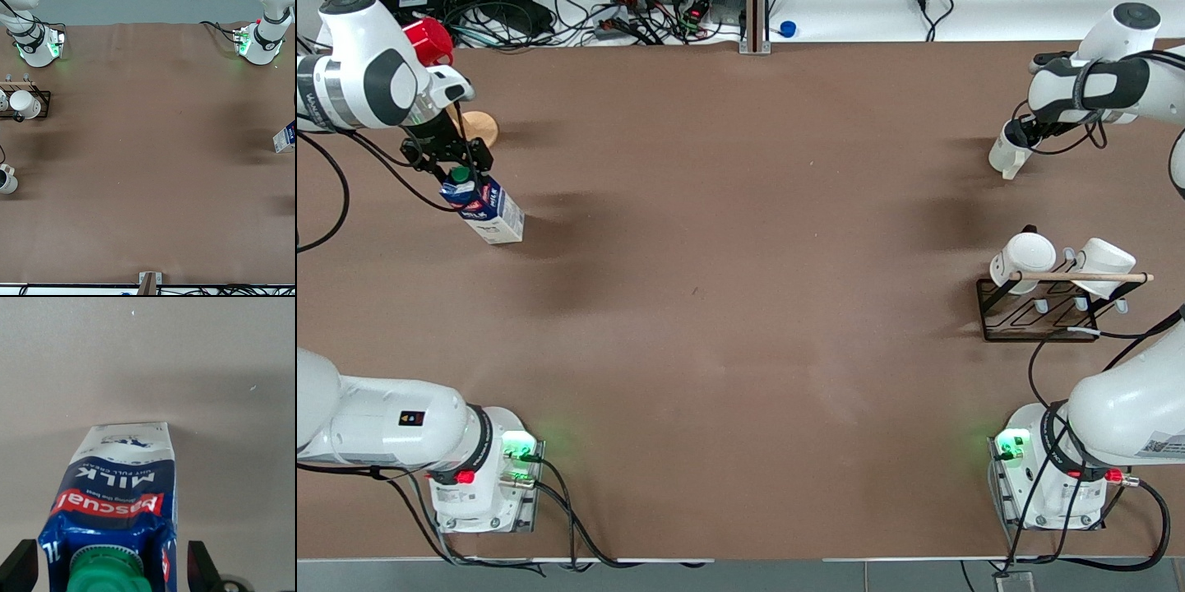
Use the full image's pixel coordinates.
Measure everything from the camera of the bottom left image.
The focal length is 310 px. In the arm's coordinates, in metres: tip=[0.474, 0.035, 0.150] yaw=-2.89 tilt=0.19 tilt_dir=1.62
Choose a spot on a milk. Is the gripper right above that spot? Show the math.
Milk: at (113, 491)
Going straight down, the gripper lands at: (111, 562)
Offset right in the image ≈ 0.001 m
Offset up in the image ≈ 0.038 m
Image right, in the arm's axes = (cos(yaw), sin(yaw)) = (cos(-2.89), sin(-2.89)) = (-0.969, -0.249)
Image up, in the arm's axes = (-sin(yaw), cos(yaw)) = (0.249, -0.969)
Move = offset right × image right + offset up × image up = 0.001 × (-0.969, -0.249) + 0.038 × (0.249, -0.969) = (0.008, -0.037) m
Target = tip + move = (0.474, 0.035) + (0.008, -0.037) = (0.482, -0.002) m
Distance to move = √(0.008² + (-0.037)²) = 0.038 m
Lined up (within 0.02 m)? 0.038 ≥ 0.02, so no
